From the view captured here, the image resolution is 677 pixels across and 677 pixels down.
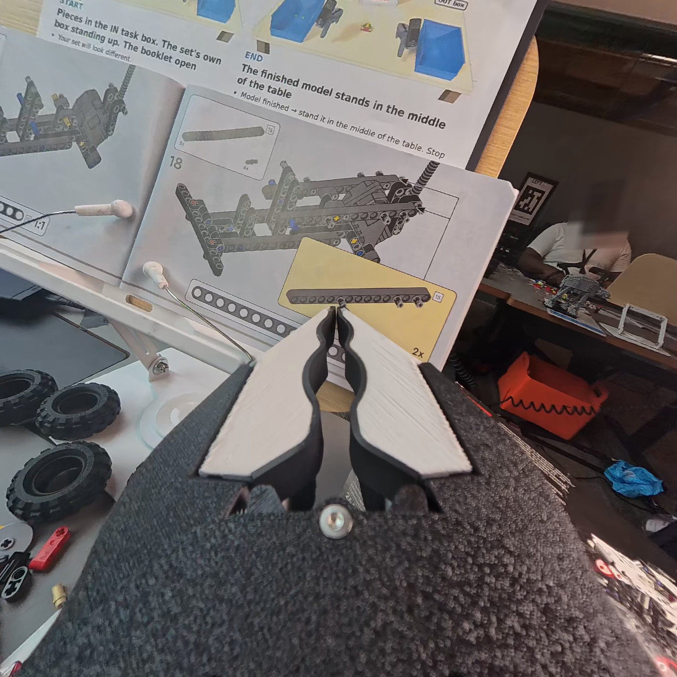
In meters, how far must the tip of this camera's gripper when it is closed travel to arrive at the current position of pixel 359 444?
0.09

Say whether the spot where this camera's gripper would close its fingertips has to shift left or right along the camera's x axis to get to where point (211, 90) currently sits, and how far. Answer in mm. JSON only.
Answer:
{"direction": "left", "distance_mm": 72}

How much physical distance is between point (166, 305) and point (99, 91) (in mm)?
138

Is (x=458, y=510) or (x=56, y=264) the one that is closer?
(x=458, y=510)

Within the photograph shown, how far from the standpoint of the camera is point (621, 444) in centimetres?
174.5

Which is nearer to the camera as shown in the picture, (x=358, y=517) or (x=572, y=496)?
(x=358, y=517)

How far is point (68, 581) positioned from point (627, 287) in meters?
1.78

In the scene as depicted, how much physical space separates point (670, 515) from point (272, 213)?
7.047ft

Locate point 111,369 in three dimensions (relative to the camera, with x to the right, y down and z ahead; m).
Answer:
(-0.263, 0.036, 0.329)

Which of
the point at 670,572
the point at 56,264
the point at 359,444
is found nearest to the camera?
the point at 359,444

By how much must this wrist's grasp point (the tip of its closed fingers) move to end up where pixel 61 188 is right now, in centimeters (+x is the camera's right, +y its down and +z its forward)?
(-17.6, -8.1, 2.8)

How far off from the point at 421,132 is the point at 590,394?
2.01 metres

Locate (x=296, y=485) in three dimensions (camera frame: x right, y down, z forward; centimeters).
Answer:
(-1.1, 3.8, 7.4)

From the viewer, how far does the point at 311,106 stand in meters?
0.15

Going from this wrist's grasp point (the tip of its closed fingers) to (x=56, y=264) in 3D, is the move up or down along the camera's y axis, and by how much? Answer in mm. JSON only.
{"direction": "up", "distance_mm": 32}

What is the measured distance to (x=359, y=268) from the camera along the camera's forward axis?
0.15 m

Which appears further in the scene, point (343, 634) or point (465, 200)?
point (465, 200)

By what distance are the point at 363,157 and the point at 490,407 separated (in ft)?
5.89

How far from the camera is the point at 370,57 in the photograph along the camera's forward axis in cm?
14.8

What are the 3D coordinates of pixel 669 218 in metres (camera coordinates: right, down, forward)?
(2.866, -1.044, 2.462)

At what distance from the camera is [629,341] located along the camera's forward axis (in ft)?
3.78

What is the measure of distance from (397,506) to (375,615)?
0.02m

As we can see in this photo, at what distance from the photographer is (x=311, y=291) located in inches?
6.13

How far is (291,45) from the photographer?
0.15 meters

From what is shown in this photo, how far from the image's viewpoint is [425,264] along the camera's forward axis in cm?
14.5

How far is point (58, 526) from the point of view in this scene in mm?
203

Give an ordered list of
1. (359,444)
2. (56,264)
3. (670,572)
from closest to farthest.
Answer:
(359,444) → (670,572) → (56,264)
